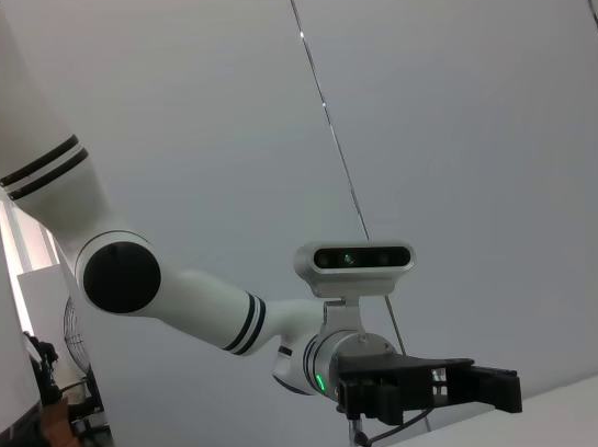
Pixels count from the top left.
Q1. Work out how far the point at <369, 19> is from the point at <117, 344>.
A: 865 millimetres
B: 558 millimetres
A1. B

Q2. Tell me how far into the scene the point at <583, 115> sits, measured from the camera.
A: 936 millimetres
B: 1917 millimetres
A2. A

Q3. Is the point at <117, 344> less than 400 millimetres from the camera?
A: Yes
B: No
A3. B

